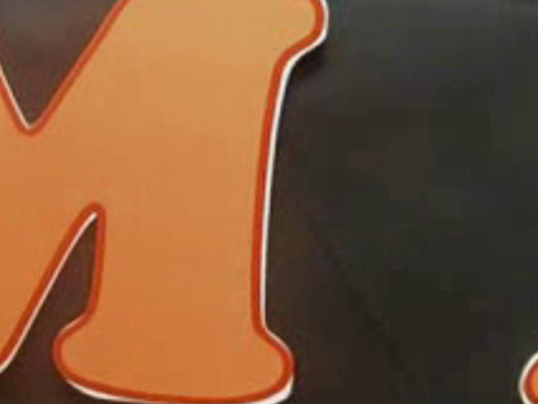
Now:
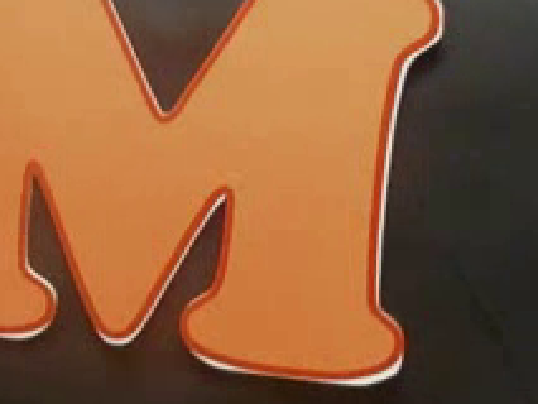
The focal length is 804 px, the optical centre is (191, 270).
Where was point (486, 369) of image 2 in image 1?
[382, 389]
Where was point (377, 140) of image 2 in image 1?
[258, 148]
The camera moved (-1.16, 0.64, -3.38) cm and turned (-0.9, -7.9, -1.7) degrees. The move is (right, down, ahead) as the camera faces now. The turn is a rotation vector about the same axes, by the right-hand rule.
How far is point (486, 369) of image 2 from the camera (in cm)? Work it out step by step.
Match in image 1: (382, 389)
Lens distortion: too large to triangulate
Depth by eye ≈ 50.4 cm
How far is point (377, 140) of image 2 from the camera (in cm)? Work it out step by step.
Match in image 1: (258, 148)
Lens distortion: too large to triangulate
Depth by eye ≈ 49.8 cm
